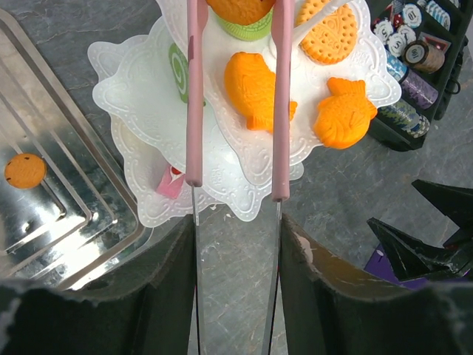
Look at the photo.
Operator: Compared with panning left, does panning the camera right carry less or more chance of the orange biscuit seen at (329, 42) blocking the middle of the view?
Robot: More.
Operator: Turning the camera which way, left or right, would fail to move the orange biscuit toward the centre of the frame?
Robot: Left.
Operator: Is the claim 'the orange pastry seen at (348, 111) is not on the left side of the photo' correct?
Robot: Yes.
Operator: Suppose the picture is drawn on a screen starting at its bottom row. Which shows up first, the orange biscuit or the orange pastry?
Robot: The orange pastry.
